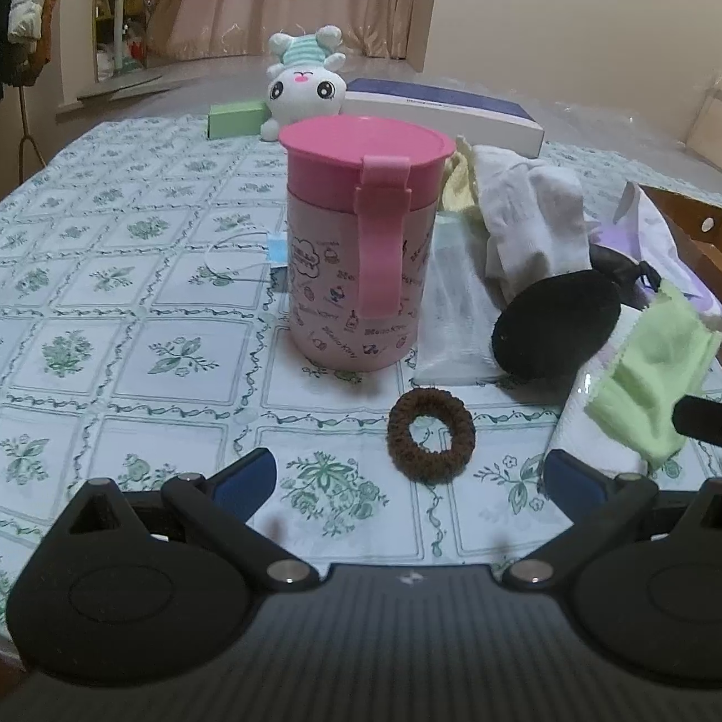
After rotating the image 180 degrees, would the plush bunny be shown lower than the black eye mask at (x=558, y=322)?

yes

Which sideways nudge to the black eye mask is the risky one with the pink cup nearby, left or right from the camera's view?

left

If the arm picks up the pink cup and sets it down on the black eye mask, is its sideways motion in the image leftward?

no

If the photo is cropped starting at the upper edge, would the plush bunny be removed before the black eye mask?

yes

